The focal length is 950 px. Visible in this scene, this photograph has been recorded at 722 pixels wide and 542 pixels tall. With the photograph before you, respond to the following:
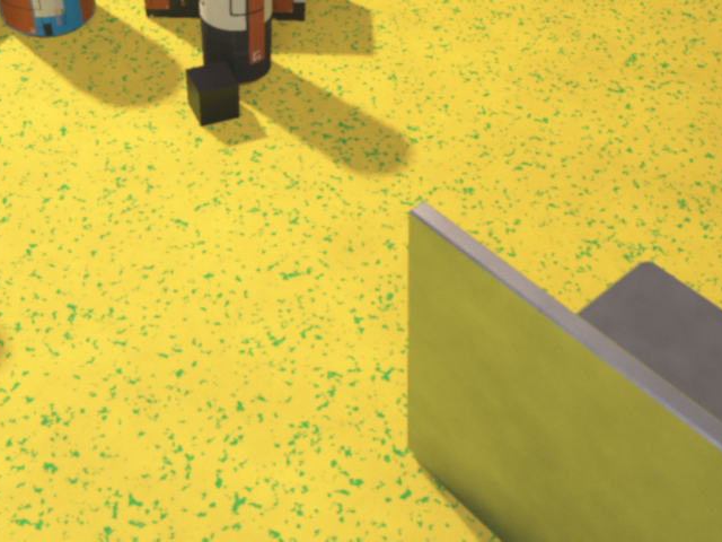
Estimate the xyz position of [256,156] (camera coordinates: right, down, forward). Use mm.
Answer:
(-74, -81, 672)

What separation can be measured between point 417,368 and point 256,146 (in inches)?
11.69

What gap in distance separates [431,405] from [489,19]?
461 mm

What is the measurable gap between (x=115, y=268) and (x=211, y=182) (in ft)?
0.322

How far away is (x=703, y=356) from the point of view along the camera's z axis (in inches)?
22.17

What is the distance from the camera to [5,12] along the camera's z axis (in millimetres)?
738

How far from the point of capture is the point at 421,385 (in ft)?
1.455

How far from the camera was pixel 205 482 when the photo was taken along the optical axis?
1.627ft

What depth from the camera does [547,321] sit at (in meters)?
0.325

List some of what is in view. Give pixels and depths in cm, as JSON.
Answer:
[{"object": "cube", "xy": [212, 93], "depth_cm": 67.3}]

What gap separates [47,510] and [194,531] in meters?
0.076

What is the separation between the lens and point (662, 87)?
761 mm

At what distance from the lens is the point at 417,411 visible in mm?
466

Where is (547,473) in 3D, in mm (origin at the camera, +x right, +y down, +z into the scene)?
(77, 83, 396)

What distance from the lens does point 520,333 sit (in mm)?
344
